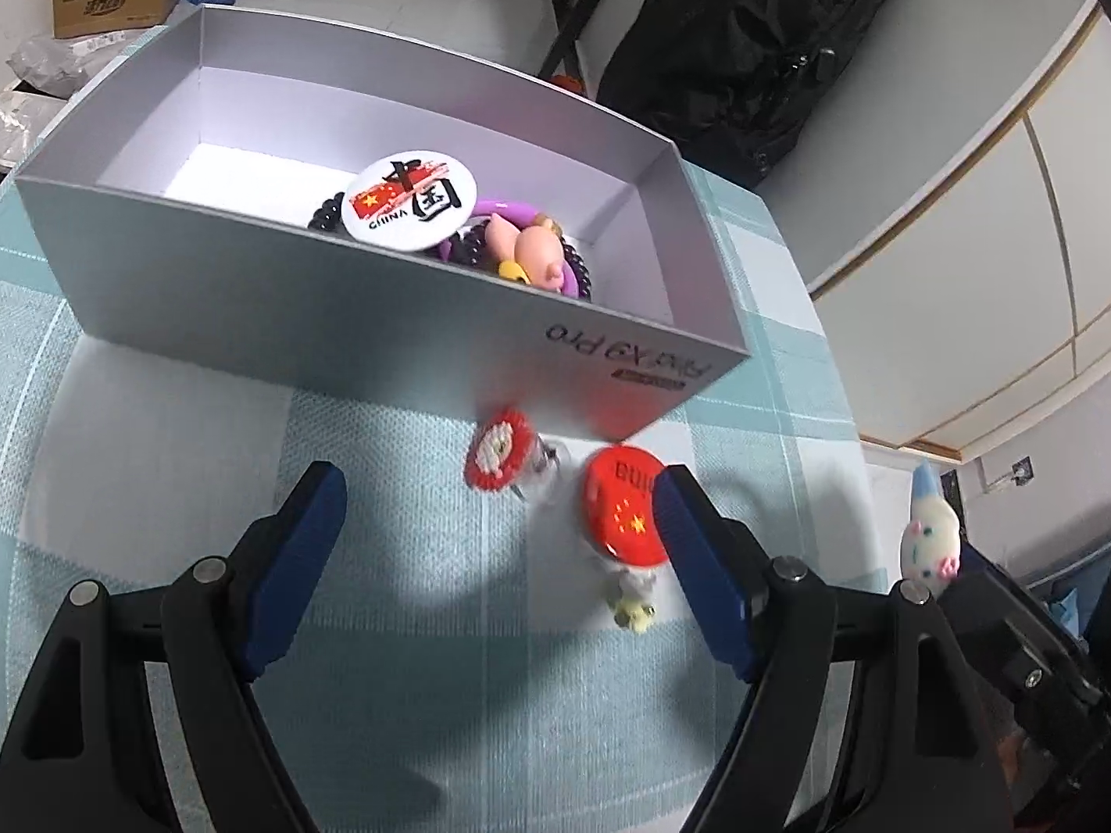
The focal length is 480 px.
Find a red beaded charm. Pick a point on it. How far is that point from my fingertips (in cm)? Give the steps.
Where the fingertips would meet: at (495, 476), depth ≈ 13.1 cm
Red beaded charm: at (498, 459), depth ≈ 12.4 cm
Forward = object depth − fingertip depth = 12.4 − 13.1 = -0.7 cm
Right of the fingertips ≈ 0.1 cm
Down from the fingertips ≈ -0.6 cm
Distance = √(forward² + right² + down²) = √((-0.7)² + 0.1² + (-0.6)²) = 0.9 cm
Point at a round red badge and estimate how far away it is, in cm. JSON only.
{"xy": [623, 517], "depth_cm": 13.6}
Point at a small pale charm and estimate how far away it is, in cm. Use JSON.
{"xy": [635, 603], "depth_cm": 12.4}
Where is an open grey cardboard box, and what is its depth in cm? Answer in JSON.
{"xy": [358, 318], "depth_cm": 9.8}
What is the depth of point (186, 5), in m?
0.67
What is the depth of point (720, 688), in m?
0.12
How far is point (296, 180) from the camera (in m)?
0.16
